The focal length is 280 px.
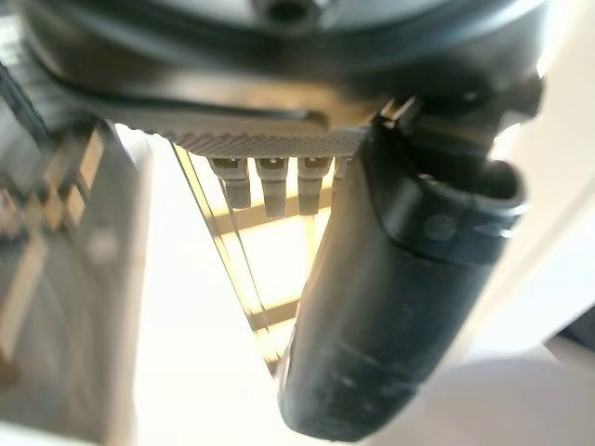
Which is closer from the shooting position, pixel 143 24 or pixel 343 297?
pixel 143 24

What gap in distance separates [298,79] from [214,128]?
24 mm

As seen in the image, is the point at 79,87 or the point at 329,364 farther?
the point at 329,364

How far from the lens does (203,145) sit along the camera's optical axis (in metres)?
0.078

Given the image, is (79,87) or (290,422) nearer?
(79,87)

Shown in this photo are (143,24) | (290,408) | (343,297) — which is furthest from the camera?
(290,408)

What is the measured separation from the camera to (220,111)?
0.053 meters

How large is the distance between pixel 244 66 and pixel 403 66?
25 millimetres

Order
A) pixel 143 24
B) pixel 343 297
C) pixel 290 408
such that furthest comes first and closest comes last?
pixel 290 408
pixel 343 297
pixel 143 24

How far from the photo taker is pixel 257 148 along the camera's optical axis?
3.04 inches

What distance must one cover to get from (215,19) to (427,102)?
0.122 ft

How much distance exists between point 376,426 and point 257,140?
82mm

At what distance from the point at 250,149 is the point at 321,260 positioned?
1.47 inches

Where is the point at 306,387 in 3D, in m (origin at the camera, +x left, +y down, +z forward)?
(0.001, 0.042, 0.078)

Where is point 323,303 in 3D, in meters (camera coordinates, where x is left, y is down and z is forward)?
(-0.003, 0.016, 0.065)

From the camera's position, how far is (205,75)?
0.046m

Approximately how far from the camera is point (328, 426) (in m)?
0.081

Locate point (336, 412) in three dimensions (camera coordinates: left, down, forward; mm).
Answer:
(-7, 49, 77)

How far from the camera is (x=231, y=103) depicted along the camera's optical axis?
0.168 ft

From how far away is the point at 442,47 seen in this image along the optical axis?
42 mm

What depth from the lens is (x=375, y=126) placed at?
0.056m

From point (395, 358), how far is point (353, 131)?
5.4 centimetres

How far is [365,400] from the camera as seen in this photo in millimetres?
72
